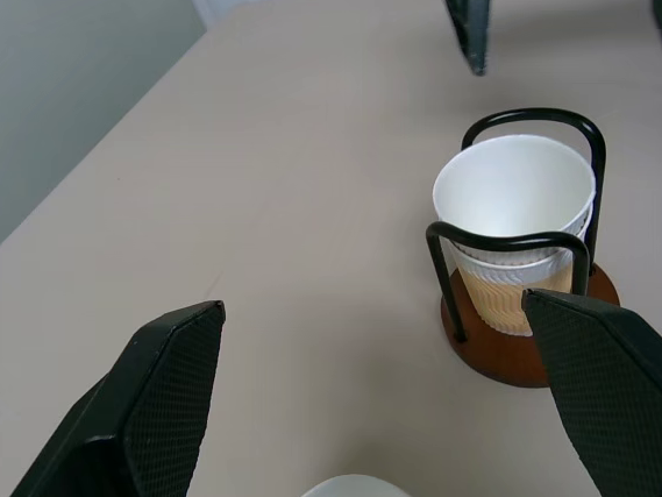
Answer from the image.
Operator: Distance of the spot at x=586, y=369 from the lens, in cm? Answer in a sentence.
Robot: The depth is 8.0 centimeters.
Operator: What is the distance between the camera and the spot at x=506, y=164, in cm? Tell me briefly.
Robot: About 23.2 centimeters from the camera.
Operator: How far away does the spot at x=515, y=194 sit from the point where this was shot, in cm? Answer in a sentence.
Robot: Its depth is about 23.5 centimeters.
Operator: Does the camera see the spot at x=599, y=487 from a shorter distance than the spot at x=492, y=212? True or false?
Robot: True.
